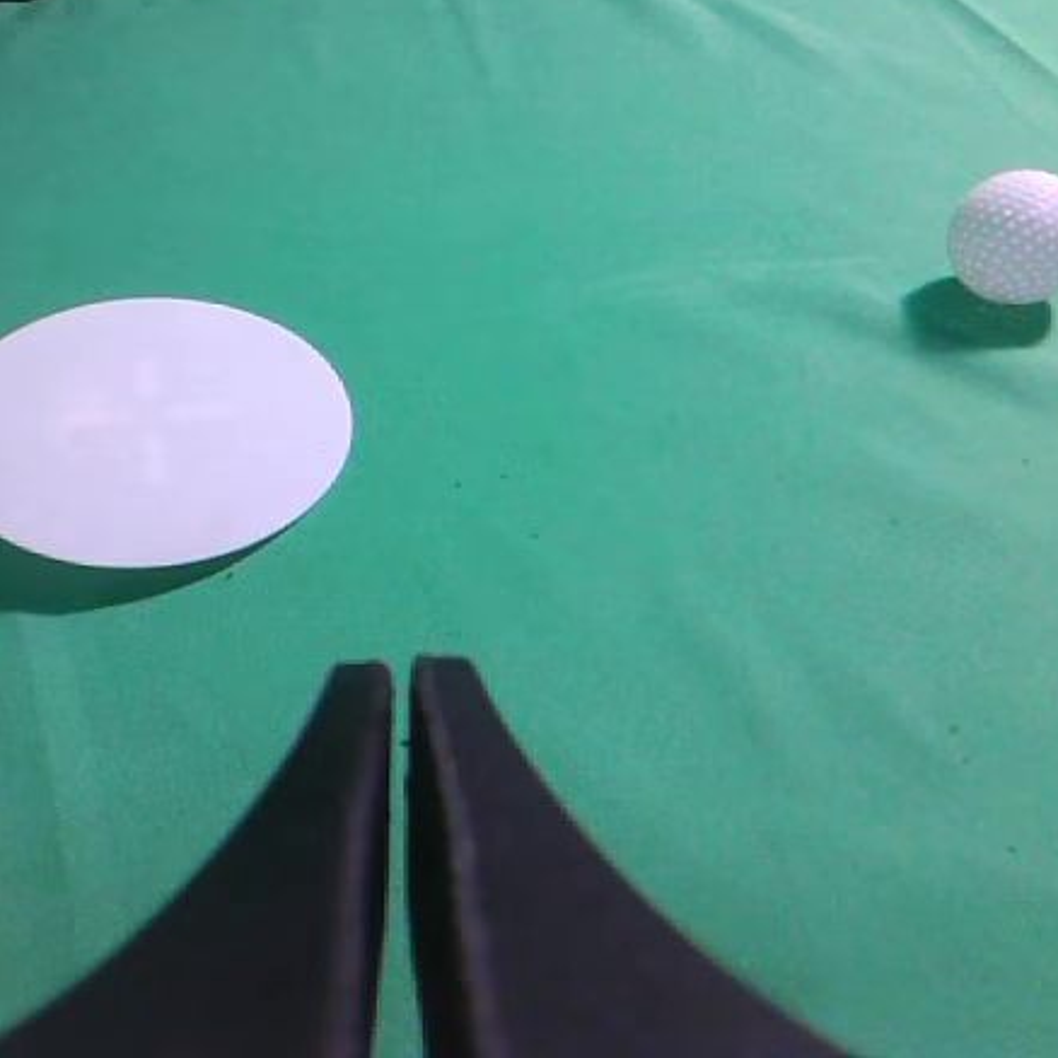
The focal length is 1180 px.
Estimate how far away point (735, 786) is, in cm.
25.1
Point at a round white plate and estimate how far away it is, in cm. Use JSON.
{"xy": [155, 431], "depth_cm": 34.3}
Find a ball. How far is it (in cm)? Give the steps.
Location: (1025, 230)
Edges: (1022, 170), (1022, 303)
Size in the image = 303 - 170 = 133 px
Actual size: about 3.9 cm
Distance from the camera = focal length * actual size / size in the image = 1180 * 3.9 / 133 = 34.6 cm
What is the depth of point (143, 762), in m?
0.27
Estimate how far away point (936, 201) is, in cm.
41.9
